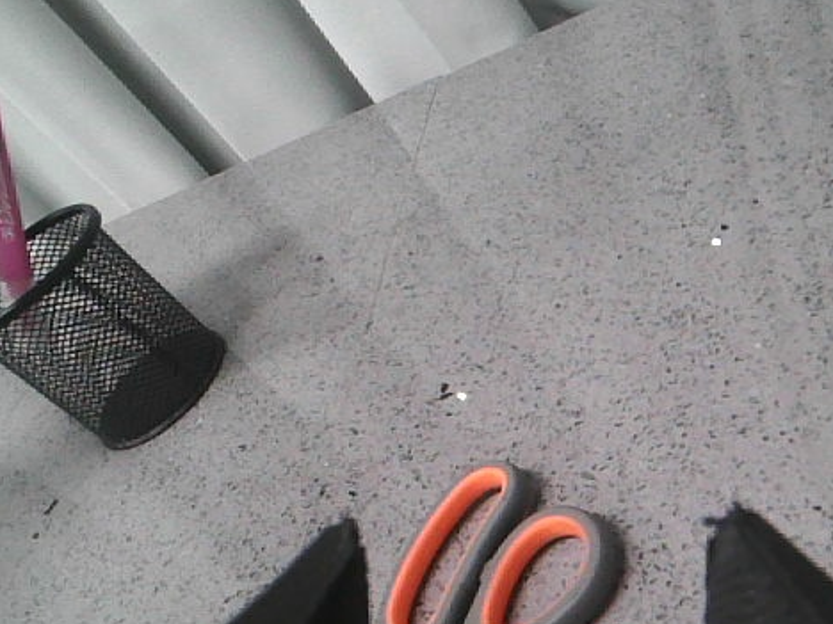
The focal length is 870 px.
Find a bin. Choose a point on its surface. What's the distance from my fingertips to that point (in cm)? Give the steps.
Where the fingertips would meet: at (549, 580), depth ≈ 11.7 cm
Bin: at (86, 340), depth ≈ 42.5 cm
Ahead = object depth - fingertip depth = 42.5 - 11.7 = 30.8 cm
Right of the fingertips ≈ -22.2 cm
Down from the fingertips ≈ -3.4 cm
Total distance = sqrt(ahead^2 + right^2 + down^2) = sqrt(30.8^2 + (-22.2)^2 + (-3.4)^2) = 38.1 cm
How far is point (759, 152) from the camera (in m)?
0.374
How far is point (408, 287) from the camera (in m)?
0.438
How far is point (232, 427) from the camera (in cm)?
42.7
